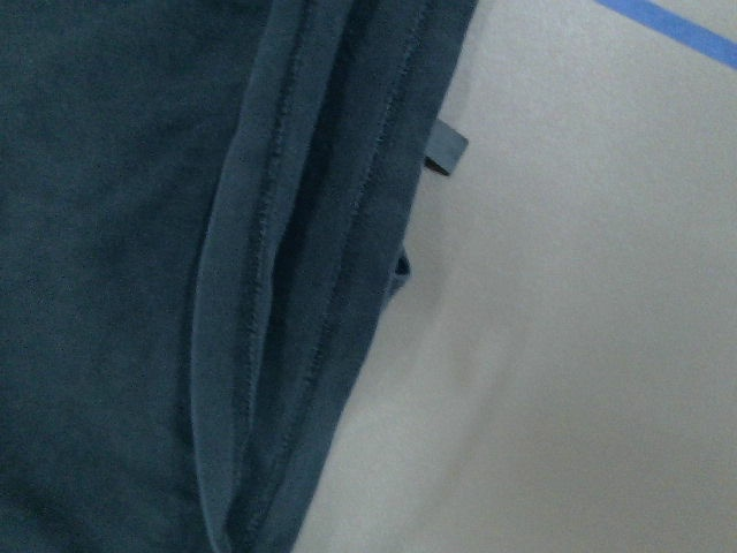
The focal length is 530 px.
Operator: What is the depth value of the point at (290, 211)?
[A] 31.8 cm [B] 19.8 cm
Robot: B
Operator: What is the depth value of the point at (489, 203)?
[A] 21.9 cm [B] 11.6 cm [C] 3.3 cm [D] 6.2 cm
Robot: A
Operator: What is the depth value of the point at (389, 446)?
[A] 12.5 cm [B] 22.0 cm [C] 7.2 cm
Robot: B
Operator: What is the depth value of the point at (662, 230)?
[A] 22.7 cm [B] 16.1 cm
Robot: A
